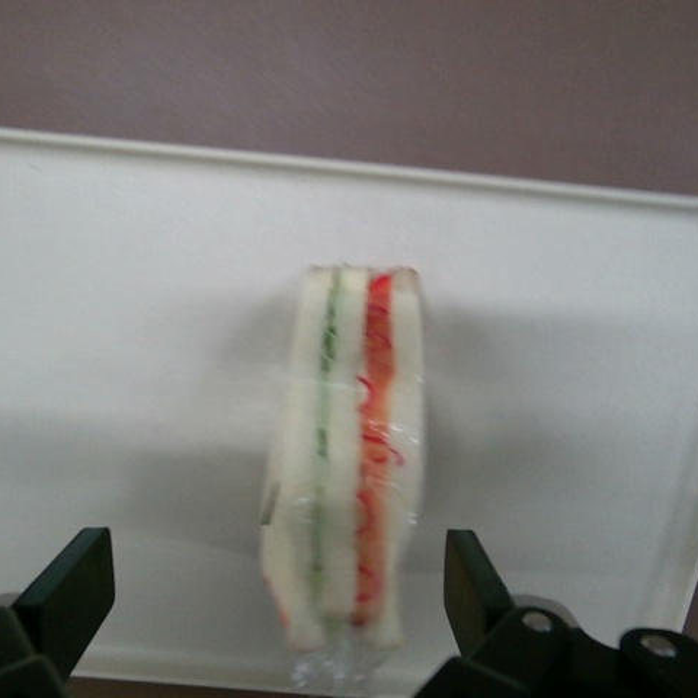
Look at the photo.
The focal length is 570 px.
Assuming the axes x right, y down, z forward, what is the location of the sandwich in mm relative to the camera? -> (8, 42, 187)
